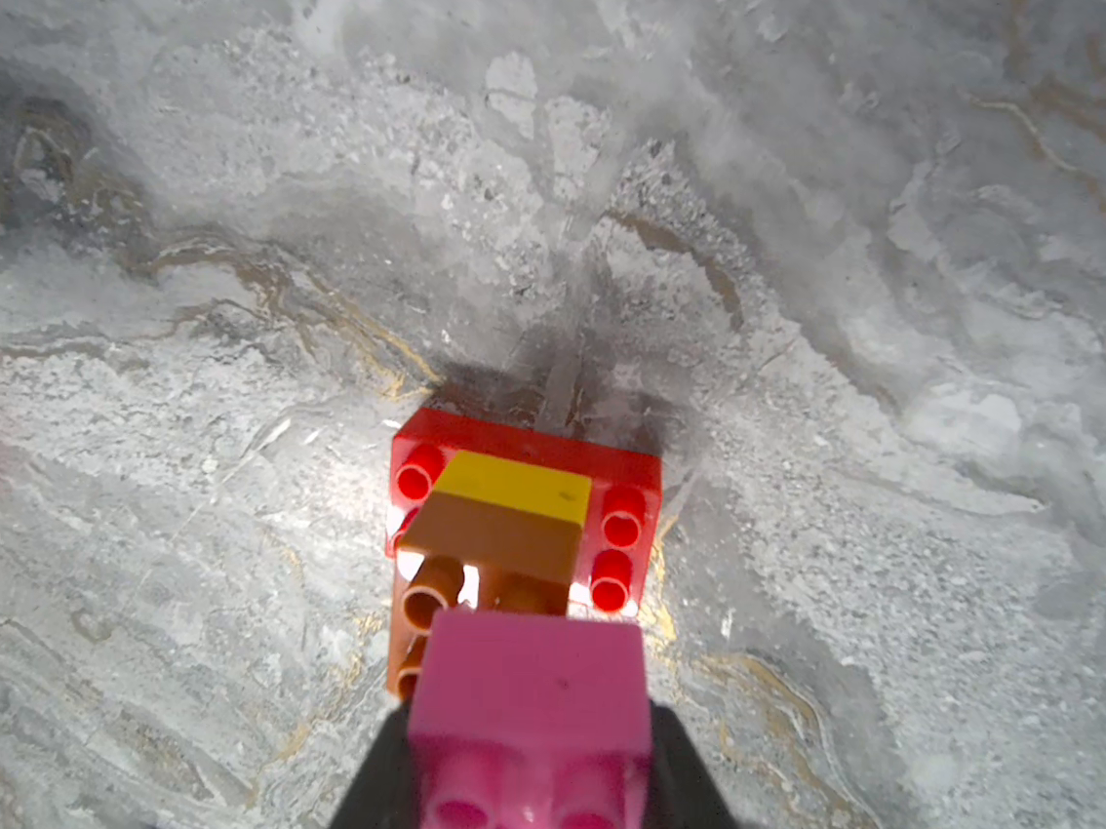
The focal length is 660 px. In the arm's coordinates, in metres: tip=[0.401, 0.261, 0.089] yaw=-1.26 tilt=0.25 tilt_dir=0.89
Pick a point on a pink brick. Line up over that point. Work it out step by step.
Pink brick: pixel (530, 685)
Spot straight below the gripper: (541, 749)
Offset right in the image ≈ -0.001 m
Offset up in the image ≈ 0.011 m
Image right, in the arm's axes = (cos(yaw), sin(yaw)) = (cos(-1.26), sin(-1.26)) = (0.306, -0.952)
Image up, in the arm's axes = (-sin(yaw), cos(yaw)) = (0.952, 0.306)
Move = offset right * image right + offset up * image up = -0.001 * (0.306, -0.952) + 0.011 * (0.952, 0.306) = (0.010, 0.004) m
Target = tip + move = (0.401, 0.261) + (0.010, 0.004) = (0.411, 0.265) m
Distance to move = sqrt(0.010^2 + 0.004^2) = 0.011 m
Lined up before the move (within 0.02 m)? 0.011 < 0.02, so yes
